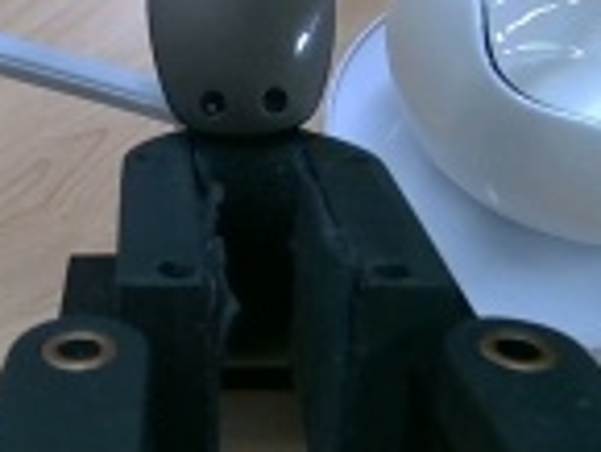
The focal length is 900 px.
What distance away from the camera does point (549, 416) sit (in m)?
0.069

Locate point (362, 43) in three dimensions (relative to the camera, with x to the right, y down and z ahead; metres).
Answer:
(0.023, -0.071, 0.356)

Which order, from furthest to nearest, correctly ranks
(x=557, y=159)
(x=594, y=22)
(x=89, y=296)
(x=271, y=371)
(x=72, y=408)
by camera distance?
(x=594, y=22) > (x=557, y=159) > (x=271, y=371) > (x=89, y=296) > (x=72, y=408)

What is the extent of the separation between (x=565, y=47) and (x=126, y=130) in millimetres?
162

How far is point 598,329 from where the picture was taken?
0.290m

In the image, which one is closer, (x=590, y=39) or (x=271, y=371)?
(x=271, y=371)

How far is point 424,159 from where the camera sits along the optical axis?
32.5 cm

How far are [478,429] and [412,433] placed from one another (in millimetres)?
16

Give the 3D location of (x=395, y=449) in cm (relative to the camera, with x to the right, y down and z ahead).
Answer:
(0.8, 2.0, 8.6)

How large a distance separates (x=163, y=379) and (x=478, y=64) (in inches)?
7.07

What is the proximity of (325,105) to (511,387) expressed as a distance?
0.271 m

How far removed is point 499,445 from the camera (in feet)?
0.219

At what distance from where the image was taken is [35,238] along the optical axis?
31.5 cm

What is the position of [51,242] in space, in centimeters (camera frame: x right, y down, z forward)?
(-8.9, 0.6, 31.5)

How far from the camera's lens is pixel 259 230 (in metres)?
0.113

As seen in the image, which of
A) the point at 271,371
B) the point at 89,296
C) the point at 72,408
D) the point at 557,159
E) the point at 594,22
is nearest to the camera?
the point at 72,408

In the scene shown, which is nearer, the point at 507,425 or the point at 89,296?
the point at 507,425

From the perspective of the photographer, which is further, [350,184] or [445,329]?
[350,184]

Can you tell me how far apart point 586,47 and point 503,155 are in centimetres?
9.8

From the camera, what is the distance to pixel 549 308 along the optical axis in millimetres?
294

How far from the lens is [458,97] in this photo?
0.255 metres

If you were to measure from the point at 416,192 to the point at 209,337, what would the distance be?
24.0 centimetres

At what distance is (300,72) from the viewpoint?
0.117 metres
